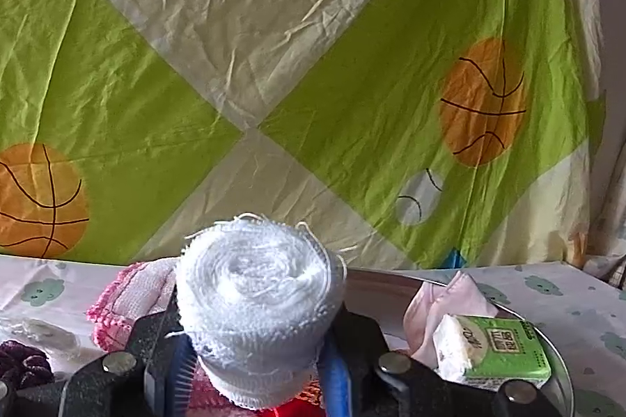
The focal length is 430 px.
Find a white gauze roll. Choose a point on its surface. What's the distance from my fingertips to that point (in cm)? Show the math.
Where the fingertips would meet: pixel (255, 288), depth ≈ 12.9 cm
White gauze roll: pixel (260, 289), depth ≈ 8.5 cm
Ahead = object depth − fingertip depth = 8.5 − 12.9 = -4.4 cm
Right of the fingertips ≈ 0.1 cm
Down from the fingertips ≈ -1.2 cm
Straight-line distance = √(ahead² + right² + down²) = √((-4.4)² + 0.1² + (-1.2)²) = 4.6 cm
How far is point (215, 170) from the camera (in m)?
0.469
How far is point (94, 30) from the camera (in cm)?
41.4
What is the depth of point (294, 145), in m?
0.477
